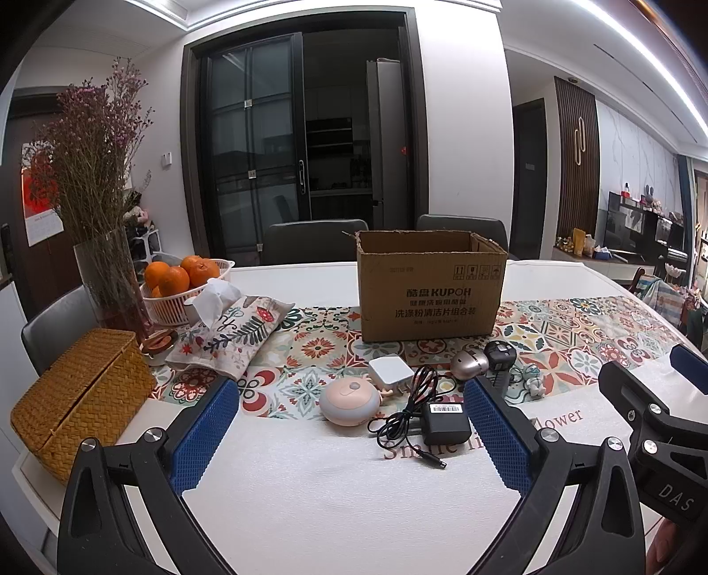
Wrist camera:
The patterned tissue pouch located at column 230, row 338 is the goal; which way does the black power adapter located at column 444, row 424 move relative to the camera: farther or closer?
farther
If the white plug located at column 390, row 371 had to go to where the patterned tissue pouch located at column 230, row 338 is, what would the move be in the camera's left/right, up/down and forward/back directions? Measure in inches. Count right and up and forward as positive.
[-9, 1, 1]
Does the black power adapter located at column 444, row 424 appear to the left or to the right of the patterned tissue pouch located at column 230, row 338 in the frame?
right
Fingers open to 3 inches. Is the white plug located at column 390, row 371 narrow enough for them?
Yes
